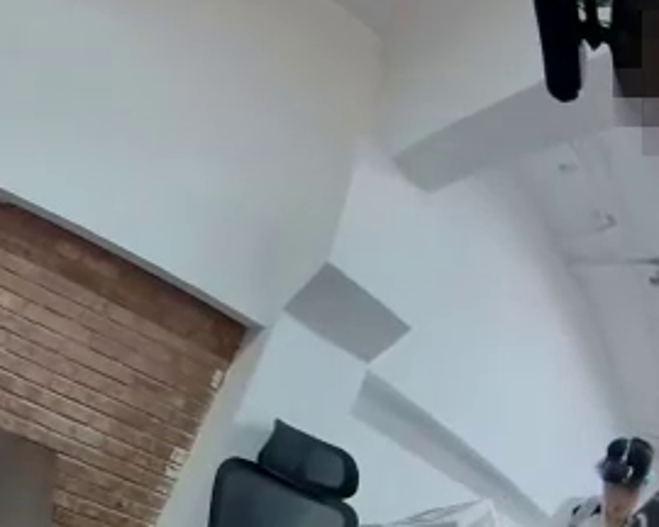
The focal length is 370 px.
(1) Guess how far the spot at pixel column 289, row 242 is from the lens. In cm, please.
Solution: Roughly 135.8 cm from the viewpoint.
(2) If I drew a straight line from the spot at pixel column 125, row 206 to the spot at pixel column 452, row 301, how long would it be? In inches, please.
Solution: Roughly 57.3 in.
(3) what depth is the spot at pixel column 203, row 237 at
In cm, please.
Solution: Somewhere near 116.3 cm.
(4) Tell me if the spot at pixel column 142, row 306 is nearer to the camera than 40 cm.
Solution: no
